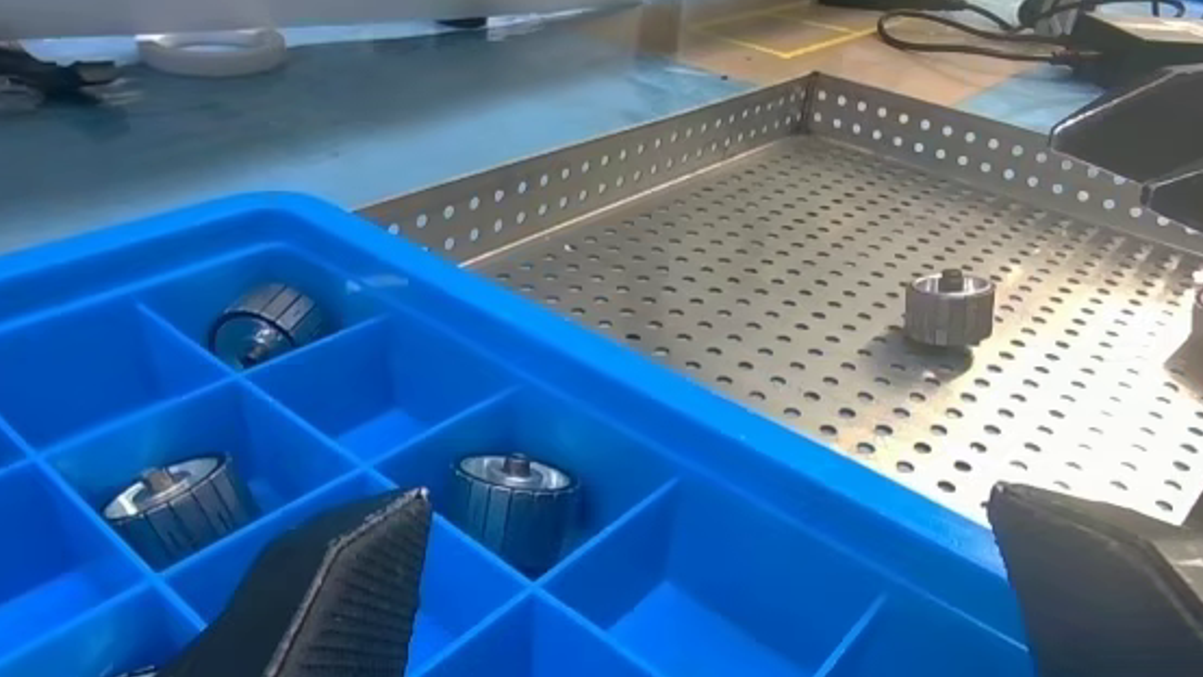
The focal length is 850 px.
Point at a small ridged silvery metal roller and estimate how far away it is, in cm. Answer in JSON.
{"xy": [517, 504], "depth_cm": 21.8}
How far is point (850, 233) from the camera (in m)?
0.47
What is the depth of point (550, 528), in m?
0.22
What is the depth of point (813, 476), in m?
0.19
